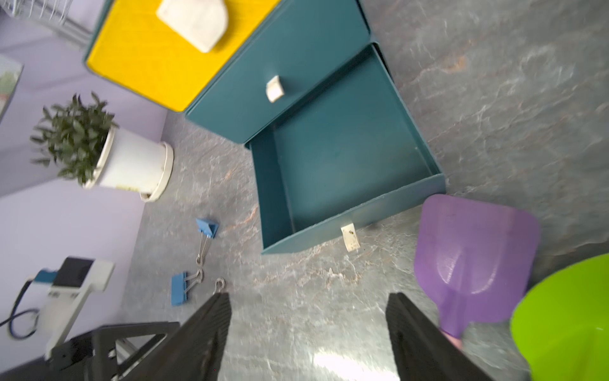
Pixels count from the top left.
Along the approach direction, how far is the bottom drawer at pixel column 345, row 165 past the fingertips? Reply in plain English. It's 185 mm.
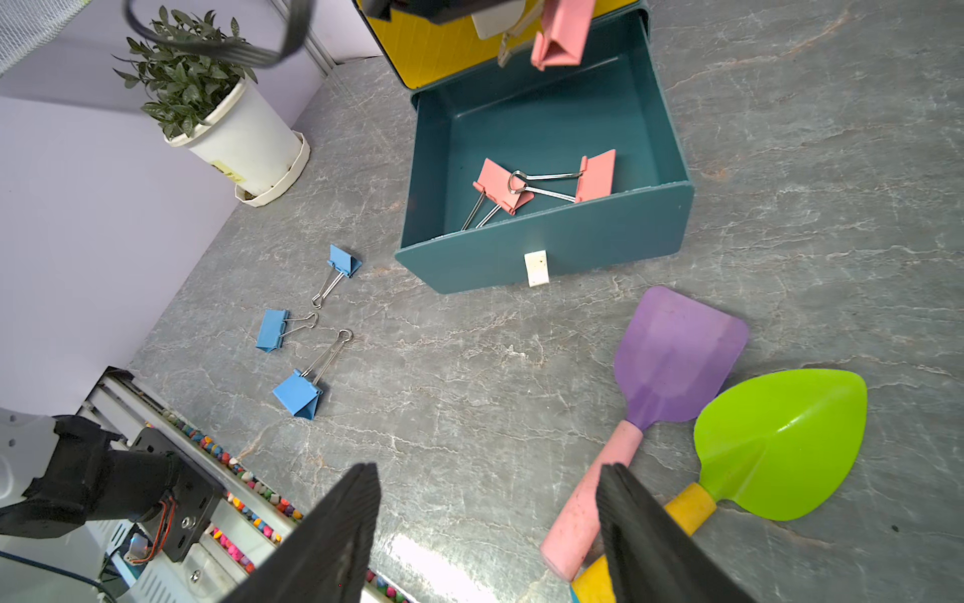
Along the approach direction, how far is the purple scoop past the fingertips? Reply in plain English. It's 150 mm.
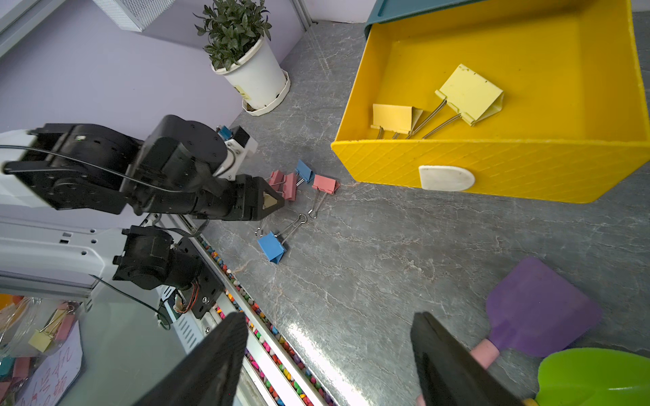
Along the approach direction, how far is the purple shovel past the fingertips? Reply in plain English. It's 105 mm.
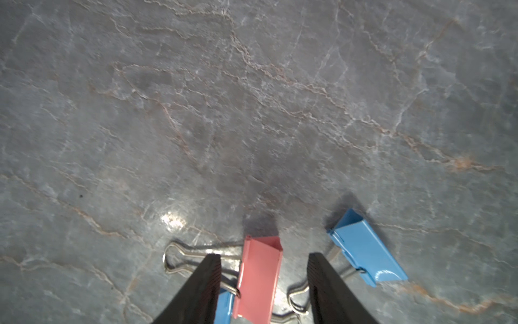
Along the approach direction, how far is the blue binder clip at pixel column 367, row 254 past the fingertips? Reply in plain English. It's 22 mm.
